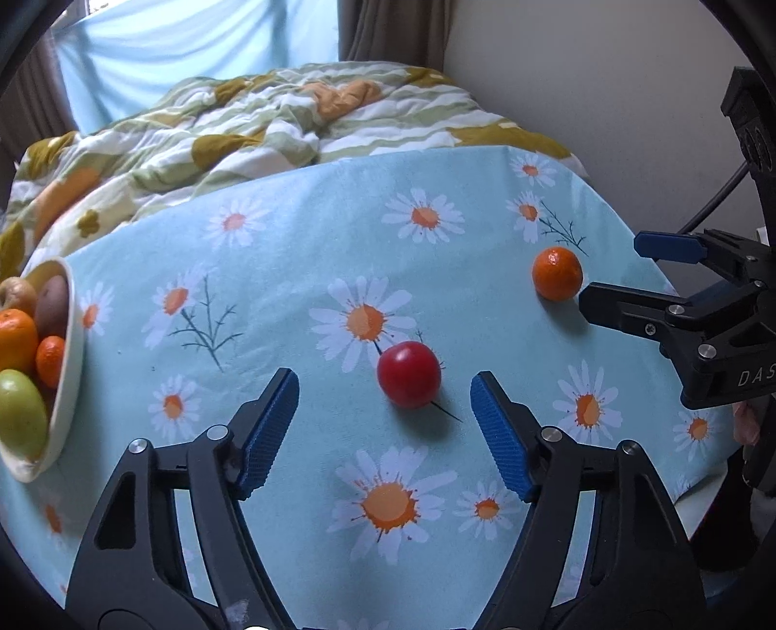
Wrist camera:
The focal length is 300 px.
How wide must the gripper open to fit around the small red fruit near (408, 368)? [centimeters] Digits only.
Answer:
3
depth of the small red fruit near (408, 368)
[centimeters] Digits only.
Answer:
13
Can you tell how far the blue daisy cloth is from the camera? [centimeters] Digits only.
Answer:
12
